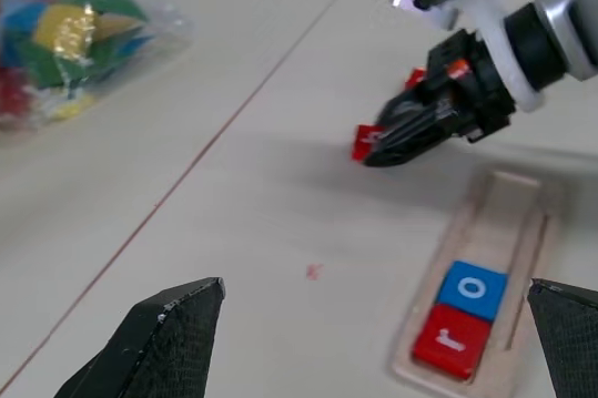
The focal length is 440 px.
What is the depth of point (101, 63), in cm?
36.9
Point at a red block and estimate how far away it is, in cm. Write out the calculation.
Location: (450, 343)
Edges: (424, 329), (482, 354)
Size in the image = √((482 − 424)² + (354 − 329)²) = 63 px
Real size ≈ 3.0 cm
Distance = focal length × real size / size in the image = 440 × 3.0 / 63 = 21.0 cm
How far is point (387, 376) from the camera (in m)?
0.211
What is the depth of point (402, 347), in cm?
21.9
